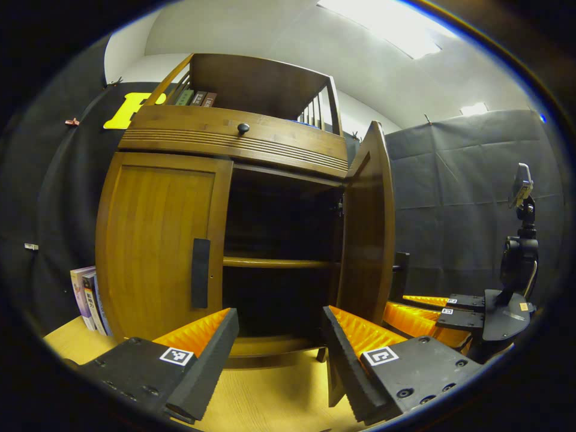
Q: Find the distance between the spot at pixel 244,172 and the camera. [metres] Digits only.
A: 0.417
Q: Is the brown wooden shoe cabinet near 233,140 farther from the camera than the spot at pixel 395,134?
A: No
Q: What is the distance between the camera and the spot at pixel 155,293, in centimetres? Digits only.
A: 28.9
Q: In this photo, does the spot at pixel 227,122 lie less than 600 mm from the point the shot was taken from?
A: Yes
